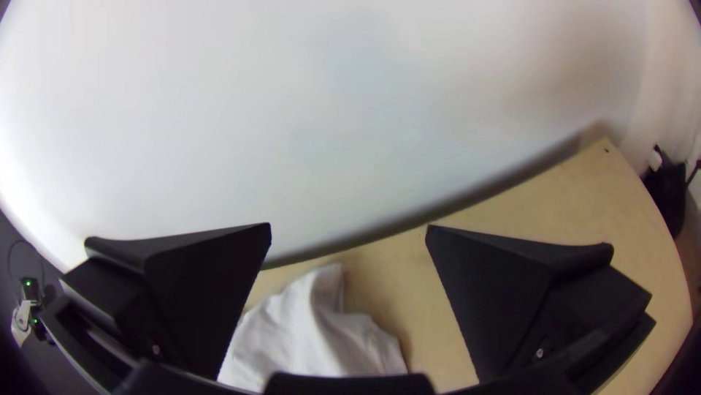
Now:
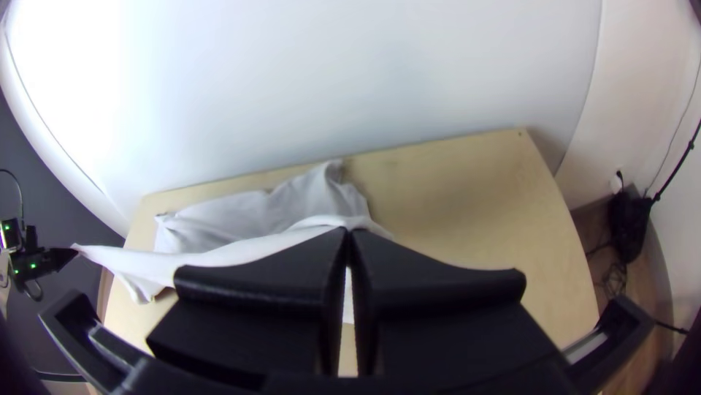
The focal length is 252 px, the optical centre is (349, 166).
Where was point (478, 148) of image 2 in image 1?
[564, 191]
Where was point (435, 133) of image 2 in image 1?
[486, 175]
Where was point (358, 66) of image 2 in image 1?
[330, 86]
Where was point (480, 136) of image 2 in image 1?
[560, 168]
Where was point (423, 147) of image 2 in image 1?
[478, 212]
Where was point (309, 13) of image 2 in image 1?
out of view
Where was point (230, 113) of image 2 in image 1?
[152, 208]
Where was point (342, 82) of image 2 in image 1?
[306, 126]
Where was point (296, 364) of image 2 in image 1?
on the gripper
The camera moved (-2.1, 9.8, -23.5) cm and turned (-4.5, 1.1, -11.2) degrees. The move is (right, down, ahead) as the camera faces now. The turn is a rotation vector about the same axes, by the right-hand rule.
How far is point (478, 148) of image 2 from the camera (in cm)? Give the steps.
Match in image 1: (564, 191)
Lens distortion: too large to triangulate
Estimated depth ≈ 45.5 cm
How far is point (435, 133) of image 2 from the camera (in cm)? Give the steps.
Match in image 1: (486, 175)
Lens distortion: too large to triangulate
Estimated depth ≈ 53.9 cm
